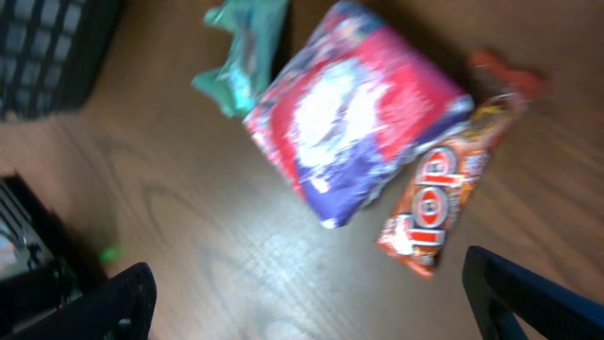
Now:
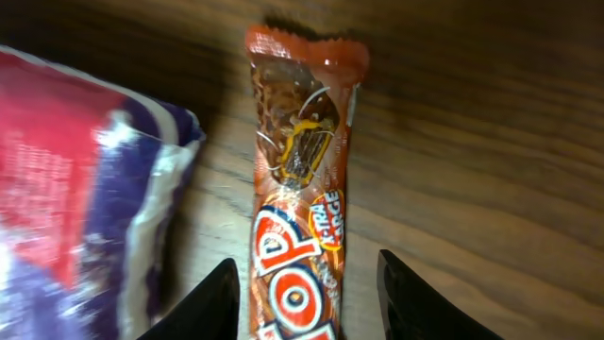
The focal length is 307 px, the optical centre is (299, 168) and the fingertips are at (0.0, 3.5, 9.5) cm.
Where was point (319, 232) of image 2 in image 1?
[465, 173]
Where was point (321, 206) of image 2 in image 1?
[474, 157]
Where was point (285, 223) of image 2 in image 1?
[450, 159]
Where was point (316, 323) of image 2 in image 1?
[435, 226]
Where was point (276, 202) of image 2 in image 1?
[452, 145]
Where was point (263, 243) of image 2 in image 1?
[433, 164]
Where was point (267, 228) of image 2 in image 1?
[439, 157]
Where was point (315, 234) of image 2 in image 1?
[463, 173]
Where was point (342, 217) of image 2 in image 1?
[482, 169]
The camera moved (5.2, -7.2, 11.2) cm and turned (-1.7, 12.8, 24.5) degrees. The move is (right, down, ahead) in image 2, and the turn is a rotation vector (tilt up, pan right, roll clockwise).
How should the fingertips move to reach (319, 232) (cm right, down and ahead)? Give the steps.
Same point in image 1: (465, 173)
Lens distortion: small
Corrected for the turn = (465, 173) rotated by (1.7, -12.8, -24.5) degrees = (374, 114)
Disparity in y = 114 - 232 = -118 px
Pixels from centre = 114 - 168 = -54 px
Depth = (focal length · move down - pixels from centre · move ahead) / disparity = (307 · (-7.2) - (-54) · 11.2) / (-118) = (-2210.4 - (-604.8)) / (-118) = -1605.6 / (-118) = 13.6 cm
Right of the camera = (x - centre x) · depth / focal length = (319 - 299) · 13.6 / 307 = 0.9 cm
Down from the camera = (y - centre y) · depth / focal length = (232 - 168) · 13.6 / 307 = 2.8 cm
From the fingertips = (right, down, depth) - fingertips = (0.9, 2.8, 13.6) - (0.0, 3.5, 9.5) = (0.9, -0.7, 4.1) cm
Is that point where the fingertips would close? no
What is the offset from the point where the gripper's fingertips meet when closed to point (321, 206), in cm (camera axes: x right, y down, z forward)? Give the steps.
Same point in image 1: (474, 157)
Lens distortion: small
Corrected for the turn = (474, 157) rotated by (1.7, -12.8, -24.5) degrees = (375, 98)
Disparity in y = 98 - 206 = -108 px
Pixels from centre = 98 - 168 = -70 px
Depth = (focal length · move down - pixels from centre · move ahead) / disparity = (307 · (-7.2) - (-70) · 11.2) / (-108) = (-2210.4 - (-784)) / (-108) = -1426.4 / (-108) = 13.2 cm
Right of the camera = (x - centre x) · depth / focal length = (321 - 299) · 13.2 / 307 = 0.9 cm
Down from the camera = (y - centre y) · depth / focal length = (206 - 168) · 13.2 / 307 = 1.6 cm
From the fingertips = (right, down, depth) - fingertips = (0.9, 1.6, 13.2) - (0.0, 3.5, 9.5) = (0.9, -1.9, 3.7) cm
Is that point where the fingertips would close? no
